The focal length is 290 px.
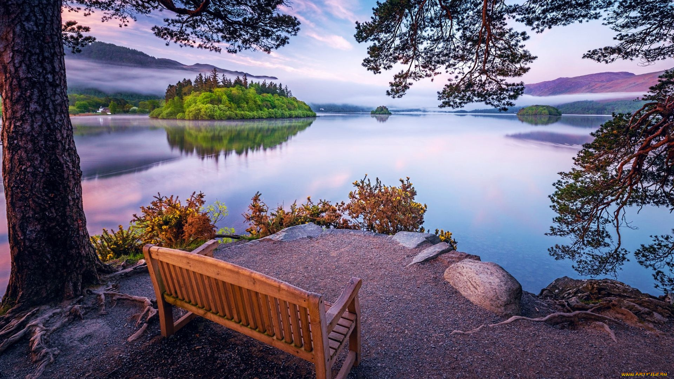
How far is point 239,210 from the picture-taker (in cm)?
1298

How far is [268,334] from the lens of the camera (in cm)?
214

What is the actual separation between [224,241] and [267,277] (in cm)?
534

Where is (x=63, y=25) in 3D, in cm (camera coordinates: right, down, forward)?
(-452, -270, 480)

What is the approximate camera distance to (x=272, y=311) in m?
1.98

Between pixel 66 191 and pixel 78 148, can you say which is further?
pixel 78 148

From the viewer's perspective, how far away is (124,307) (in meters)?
3.43

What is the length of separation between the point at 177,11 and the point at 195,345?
5.42 meters

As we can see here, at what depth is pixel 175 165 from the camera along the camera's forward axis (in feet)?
71.5

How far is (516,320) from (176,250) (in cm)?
374

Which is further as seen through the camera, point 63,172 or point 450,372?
point 63,172

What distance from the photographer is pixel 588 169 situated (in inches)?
203

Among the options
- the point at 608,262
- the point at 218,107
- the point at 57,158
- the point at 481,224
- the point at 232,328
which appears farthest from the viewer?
the point at 218,107

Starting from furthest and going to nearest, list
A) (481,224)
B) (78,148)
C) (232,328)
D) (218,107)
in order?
(218,107) → (78,148) → (481,224) → (232,328)

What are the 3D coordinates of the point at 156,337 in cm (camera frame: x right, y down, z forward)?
(-177, 145, 285)

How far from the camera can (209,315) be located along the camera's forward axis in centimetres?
244

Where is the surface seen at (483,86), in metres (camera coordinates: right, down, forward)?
(2.99, -2.10, 5.94)

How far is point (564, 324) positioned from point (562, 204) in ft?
9.86

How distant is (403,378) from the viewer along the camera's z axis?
8.16 feet

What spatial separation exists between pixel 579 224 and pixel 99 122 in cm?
7286

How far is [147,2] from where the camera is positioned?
5.23m

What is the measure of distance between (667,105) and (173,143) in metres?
37.1
